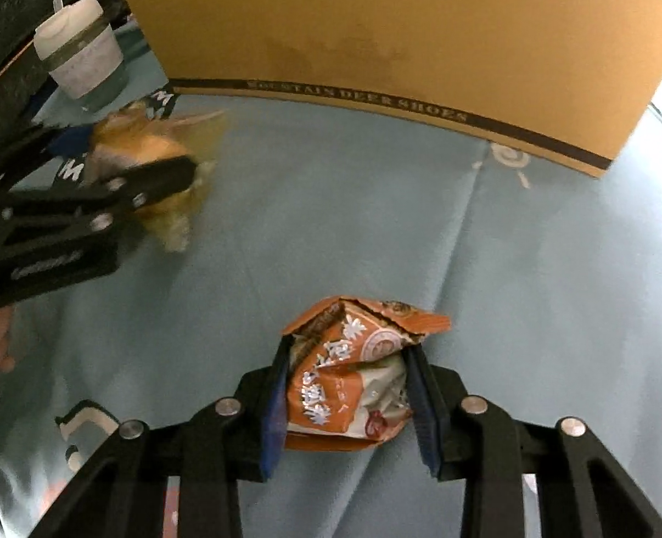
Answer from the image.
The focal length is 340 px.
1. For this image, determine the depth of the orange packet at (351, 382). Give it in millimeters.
95 mm
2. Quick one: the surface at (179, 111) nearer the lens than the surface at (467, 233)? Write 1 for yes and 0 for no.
0
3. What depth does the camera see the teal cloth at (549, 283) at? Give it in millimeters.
128 mm
